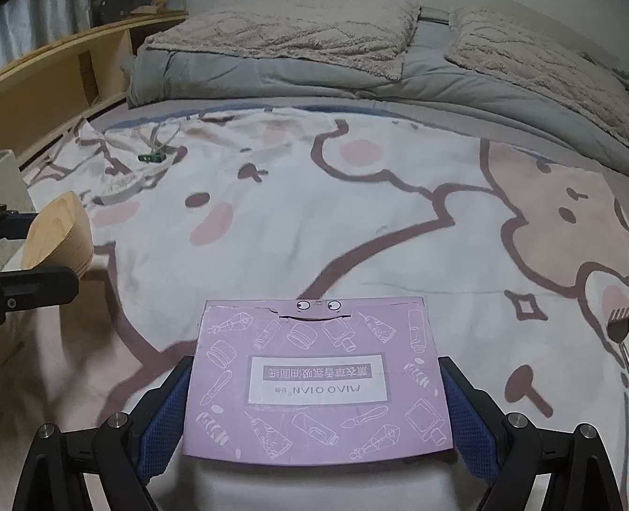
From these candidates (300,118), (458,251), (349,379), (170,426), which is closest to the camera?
(170,426)

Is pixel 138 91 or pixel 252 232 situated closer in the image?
pixel 252 232

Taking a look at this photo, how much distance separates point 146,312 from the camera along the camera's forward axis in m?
0.15

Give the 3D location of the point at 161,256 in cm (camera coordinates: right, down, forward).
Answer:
(-10.7, -0.1, 18.3)

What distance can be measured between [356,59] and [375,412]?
651mm

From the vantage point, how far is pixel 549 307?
0.458 ft

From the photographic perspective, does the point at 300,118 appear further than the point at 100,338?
Yes

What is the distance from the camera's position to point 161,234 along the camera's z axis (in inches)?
7.97

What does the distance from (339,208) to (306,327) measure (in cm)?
12.5

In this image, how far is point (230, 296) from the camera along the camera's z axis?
15.6 centimetres

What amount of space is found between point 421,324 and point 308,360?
0.152 feet

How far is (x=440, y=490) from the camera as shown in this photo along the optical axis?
0.08 meters

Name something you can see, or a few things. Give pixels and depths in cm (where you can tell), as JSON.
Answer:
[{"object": "flat purple packet", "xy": [315, 384], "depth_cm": 9.3}, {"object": "long-handled metal fork", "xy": [621, 330]}]

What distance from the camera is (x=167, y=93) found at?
2.033 ft

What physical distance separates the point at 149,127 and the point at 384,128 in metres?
0.34

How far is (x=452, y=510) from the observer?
2.74 inches

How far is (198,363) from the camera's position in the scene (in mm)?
97

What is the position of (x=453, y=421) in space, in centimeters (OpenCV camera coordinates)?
(4.9, 5.7, 8.0)
